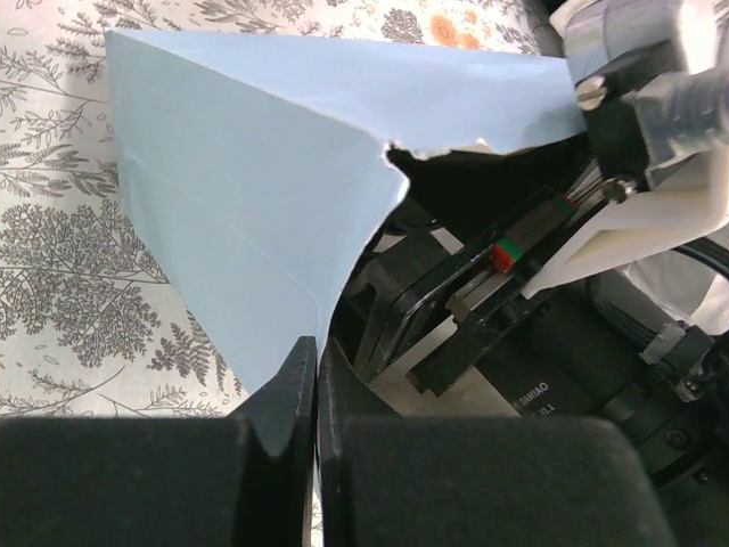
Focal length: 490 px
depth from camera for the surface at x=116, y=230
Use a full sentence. Along the camera's viewing axis, the surface at x=116, y=230 is 31 centimeters out.
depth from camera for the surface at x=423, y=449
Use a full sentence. Along the camera's viewing axis, the surface at x=423, y=449 is 3 centimeters out.
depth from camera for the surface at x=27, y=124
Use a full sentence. Along the camera's viewing axis, the surface at x=27, y=124 is 29 centimeters out.
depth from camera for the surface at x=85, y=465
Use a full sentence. Along the camera's viewing axis, the surface at x=85, y=465 is 3 centimeters out.
